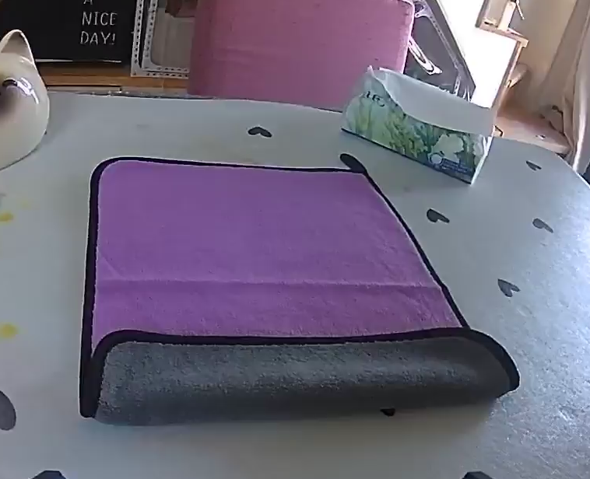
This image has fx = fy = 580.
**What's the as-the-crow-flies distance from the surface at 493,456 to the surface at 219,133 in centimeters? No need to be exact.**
45 cm

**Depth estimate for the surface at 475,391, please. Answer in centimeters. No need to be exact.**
38 cm

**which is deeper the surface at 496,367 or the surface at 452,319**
The surface at 452,319

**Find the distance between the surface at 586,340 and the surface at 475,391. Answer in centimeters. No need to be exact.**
18 cm

